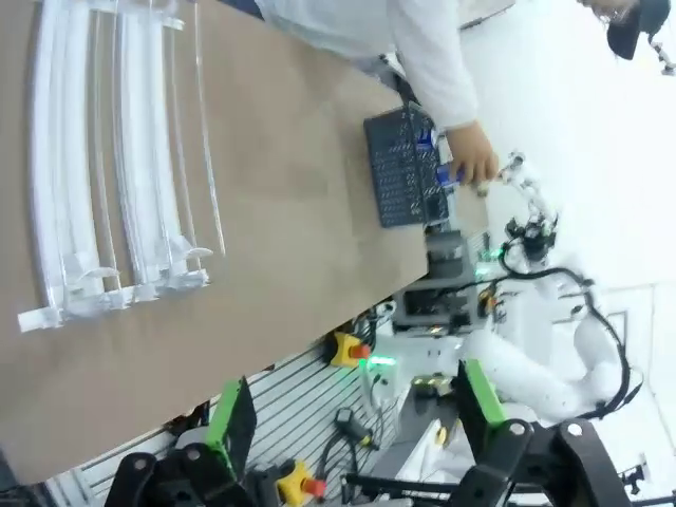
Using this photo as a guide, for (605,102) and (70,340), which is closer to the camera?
(70,340)

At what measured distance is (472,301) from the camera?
8.902 ft

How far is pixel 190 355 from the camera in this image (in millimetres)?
443

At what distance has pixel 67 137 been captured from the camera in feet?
1.03

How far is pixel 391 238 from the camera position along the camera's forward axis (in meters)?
1.00

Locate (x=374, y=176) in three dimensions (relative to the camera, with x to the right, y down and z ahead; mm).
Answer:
(87, -203, 924)

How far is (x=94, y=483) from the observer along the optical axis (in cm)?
40.1

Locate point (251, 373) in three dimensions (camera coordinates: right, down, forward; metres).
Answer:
(-0.126, 0.165, 0.532)

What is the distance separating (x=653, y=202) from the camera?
274.6 cm

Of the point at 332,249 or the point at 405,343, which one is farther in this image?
the point at 405,343

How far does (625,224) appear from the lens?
115.78 inches

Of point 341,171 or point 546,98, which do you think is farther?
point 546,98

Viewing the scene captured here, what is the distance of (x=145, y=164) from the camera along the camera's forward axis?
0.40m

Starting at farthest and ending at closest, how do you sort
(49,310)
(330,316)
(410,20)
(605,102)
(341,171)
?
1. (605,102)
2. (341,171)
3. (330,316)
4. (410,20)
5. (49,310)

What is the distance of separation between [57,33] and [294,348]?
571 mm

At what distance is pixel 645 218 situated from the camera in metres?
2.82

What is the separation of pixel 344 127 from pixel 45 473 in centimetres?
82.6

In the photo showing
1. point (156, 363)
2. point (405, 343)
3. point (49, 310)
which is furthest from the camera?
point (405, 343)

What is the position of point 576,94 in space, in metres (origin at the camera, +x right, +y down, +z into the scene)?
(2.228, -1.553, 2.889)

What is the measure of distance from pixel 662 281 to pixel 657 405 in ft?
4.07

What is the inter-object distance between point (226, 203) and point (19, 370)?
349 mm

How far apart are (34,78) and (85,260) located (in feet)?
0.67

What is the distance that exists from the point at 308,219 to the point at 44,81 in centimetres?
49.0
